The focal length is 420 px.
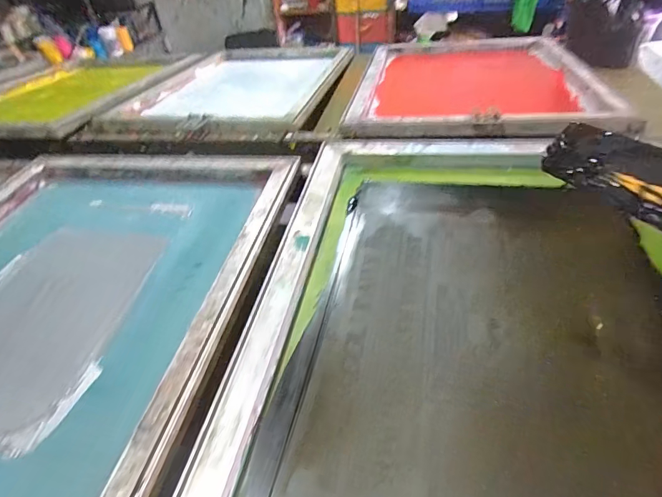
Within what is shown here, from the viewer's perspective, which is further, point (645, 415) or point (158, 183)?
point (158, 183)

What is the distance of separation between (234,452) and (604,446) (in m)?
0.314

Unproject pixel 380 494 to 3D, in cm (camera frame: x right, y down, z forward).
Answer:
(4.1, 20.4, 34.4)

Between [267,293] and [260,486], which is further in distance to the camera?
[267,293]

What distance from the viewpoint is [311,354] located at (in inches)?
17.51

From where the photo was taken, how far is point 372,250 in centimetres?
55.2

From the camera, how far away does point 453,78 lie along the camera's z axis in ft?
3.882

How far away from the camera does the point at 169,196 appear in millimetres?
709

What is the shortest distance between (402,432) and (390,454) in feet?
0.072

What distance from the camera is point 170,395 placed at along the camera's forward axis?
1.310 feet

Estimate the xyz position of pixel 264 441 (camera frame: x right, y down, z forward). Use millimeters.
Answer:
(-61, 178, 385)

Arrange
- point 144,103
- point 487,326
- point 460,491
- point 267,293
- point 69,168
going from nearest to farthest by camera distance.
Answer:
1. point 460,491
2. point 487,326
3. point 267,293
4. point 69,168
5. point 144,103

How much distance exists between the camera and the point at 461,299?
0.474 metres

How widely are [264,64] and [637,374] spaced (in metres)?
1.236

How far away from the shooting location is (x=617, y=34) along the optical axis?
1.011 meters

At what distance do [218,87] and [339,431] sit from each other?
1076 mm

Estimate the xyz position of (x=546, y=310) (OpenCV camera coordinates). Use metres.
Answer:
(0.235, 0.068, 0.448)

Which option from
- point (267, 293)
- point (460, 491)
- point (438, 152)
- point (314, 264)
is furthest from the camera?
point (438, 152)

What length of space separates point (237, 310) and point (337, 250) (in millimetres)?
158

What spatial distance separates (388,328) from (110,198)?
1.799ft

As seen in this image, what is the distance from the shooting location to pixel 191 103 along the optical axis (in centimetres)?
109.3

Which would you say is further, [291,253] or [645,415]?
[291,253]

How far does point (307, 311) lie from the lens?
0.494m
